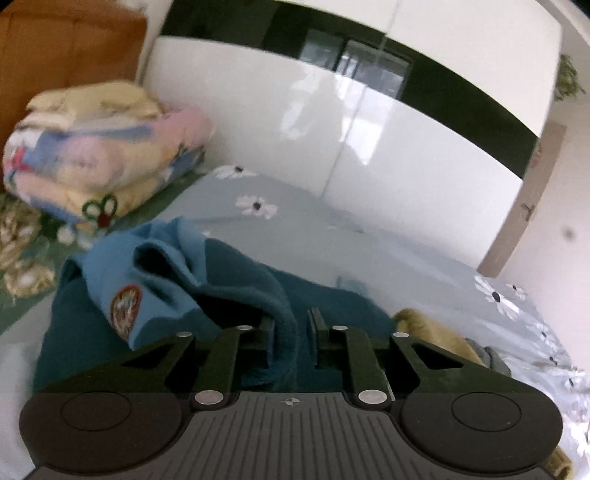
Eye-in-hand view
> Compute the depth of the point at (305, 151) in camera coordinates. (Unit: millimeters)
1181 millimeters
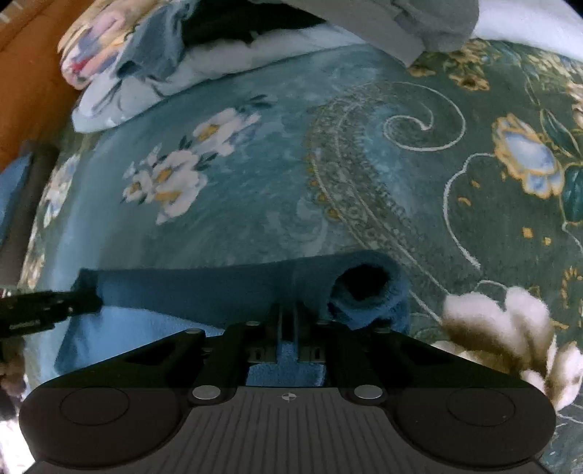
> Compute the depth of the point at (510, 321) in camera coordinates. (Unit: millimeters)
129 millimeters
